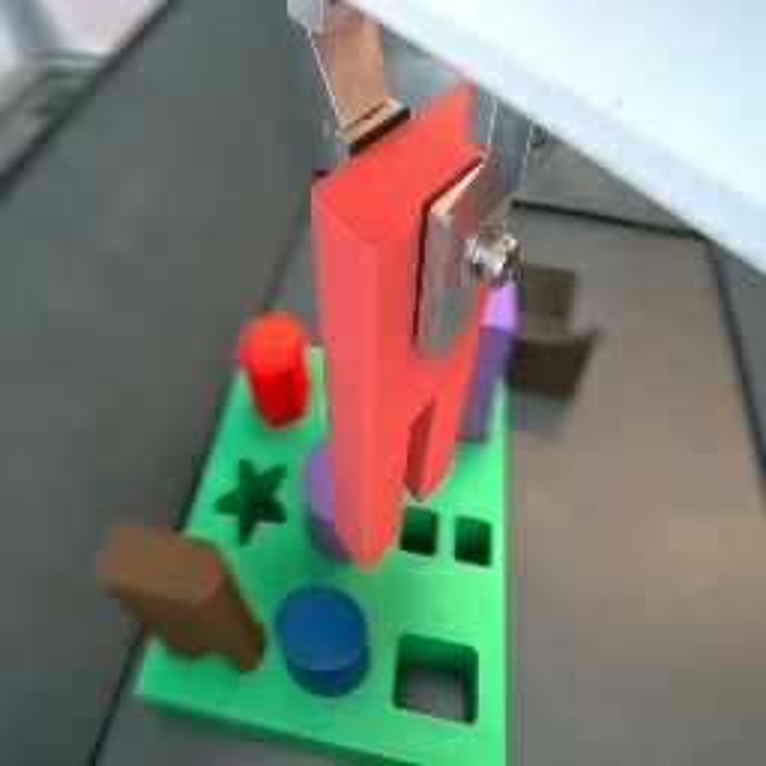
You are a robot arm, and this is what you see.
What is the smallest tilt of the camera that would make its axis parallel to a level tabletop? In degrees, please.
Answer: 52
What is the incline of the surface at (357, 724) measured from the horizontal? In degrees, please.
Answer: 1
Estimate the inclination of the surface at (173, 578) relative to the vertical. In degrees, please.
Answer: 88
